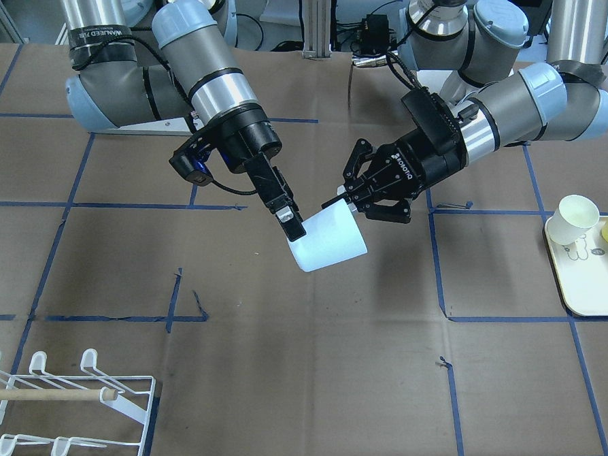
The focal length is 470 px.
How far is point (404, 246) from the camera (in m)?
0.940
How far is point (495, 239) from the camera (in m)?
0.956
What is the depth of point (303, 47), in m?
1.168
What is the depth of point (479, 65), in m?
0.981
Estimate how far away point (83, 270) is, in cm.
87.6
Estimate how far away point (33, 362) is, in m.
0.635
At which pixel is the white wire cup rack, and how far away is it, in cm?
(18, 449), 71.5 cm
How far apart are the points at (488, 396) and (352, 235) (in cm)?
42.1
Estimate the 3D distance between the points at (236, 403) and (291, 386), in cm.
9.2
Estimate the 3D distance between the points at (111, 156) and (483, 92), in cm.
79.7
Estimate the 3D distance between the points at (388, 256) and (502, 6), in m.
0.549
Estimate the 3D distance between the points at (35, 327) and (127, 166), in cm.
36.5
